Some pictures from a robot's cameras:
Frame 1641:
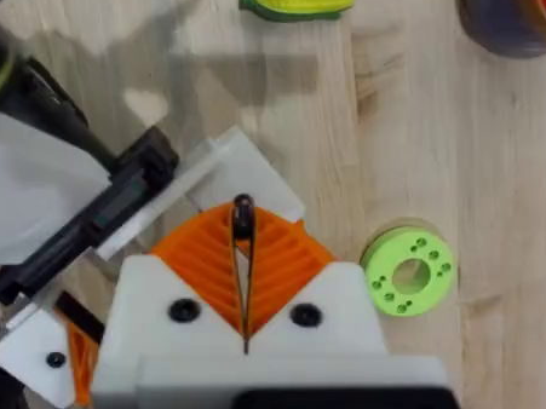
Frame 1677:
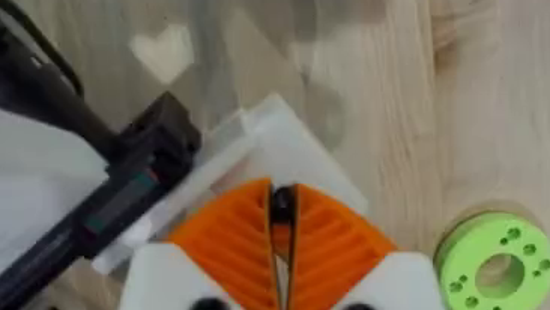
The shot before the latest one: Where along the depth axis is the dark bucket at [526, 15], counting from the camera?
31.7 centimetres
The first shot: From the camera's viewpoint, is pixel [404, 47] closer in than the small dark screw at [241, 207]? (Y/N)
N
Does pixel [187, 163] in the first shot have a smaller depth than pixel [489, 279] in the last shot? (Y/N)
Y
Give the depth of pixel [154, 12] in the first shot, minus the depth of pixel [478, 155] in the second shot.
-5.4 centimetres
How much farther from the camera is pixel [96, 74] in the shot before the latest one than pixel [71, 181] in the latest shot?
18.6 centimetres
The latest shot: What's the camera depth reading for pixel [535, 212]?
41.5 centimetres
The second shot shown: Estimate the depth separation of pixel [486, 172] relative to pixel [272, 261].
24.1 centimetres
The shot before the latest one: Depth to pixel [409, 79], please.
39.8 centimetres
